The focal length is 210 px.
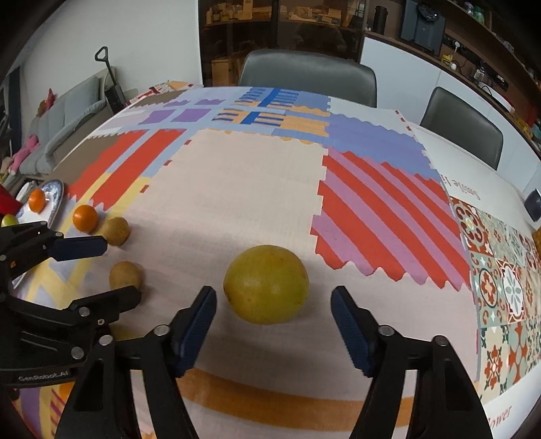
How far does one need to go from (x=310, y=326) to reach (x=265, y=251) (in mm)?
63

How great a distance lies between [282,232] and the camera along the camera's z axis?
0.17 metres

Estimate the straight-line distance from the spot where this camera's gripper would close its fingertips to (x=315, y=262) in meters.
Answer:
0.04

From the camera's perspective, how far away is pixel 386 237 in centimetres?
17.3

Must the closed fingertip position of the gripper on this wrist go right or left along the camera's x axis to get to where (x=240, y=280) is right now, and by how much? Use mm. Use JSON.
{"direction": "left", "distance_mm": 18}

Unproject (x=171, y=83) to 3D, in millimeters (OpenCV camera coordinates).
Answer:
(-757, -1104, 1104)

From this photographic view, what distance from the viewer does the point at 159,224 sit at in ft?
0.56

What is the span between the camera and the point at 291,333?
0.412 feet

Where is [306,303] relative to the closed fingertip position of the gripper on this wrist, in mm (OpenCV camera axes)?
(22, 12, 9)

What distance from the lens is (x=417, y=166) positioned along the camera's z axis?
254 millimetres

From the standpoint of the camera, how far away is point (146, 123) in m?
0.31

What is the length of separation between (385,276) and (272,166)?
0.16 meters

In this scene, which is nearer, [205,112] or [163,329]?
[163,329]

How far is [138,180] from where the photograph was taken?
0.681ft

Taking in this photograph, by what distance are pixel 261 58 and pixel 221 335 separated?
601 millimetres

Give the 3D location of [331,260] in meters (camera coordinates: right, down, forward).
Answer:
(0.045, 0.022, 0.158)

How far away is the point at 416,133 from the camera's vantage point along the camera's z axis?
340mm

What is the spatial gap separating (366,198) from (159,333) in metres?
0.21

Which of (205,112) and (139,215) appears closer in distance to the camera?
(139,215)

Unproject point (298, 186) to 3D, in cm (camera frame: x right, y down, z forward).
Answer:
(2.5, -4.7, 20.6)

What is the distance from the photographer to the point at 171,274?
145mm

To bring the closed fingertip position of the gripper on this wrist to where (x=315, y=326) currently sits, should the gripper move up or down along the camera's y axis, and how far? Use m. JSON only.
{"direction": "down", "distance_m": 0.026}

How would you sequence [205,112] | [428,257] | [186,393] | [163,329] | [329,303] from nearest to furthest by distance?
[163,329] → [186,393] → [329,303] → [428,257] → [205,112]

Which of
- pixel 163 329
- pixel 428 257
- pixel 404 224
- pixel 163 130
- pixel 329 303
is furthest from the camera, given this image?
pixel 163 130

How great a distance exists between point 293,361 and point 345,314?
0.170ft

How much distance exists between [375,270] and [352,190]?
0.09 m

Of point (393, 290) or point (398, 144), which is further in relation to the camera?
point (398, 144)
